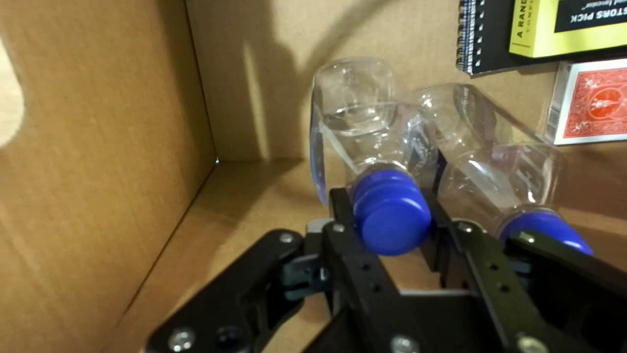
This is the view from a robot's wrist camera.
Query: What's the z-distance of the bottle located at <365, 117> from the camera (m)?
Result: It's roughly 0.191 m from the lens.
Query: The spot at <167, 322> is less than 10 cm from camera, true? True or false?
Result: true
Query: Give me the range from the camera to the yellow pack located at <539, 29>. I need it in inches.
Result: I'd say 8.8 in.
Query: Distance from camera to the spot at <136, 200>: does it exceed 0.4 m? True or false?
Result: false
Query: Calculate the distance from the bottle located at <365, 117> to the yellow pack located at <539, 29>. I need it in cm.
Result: Looks like 13.2 cm.
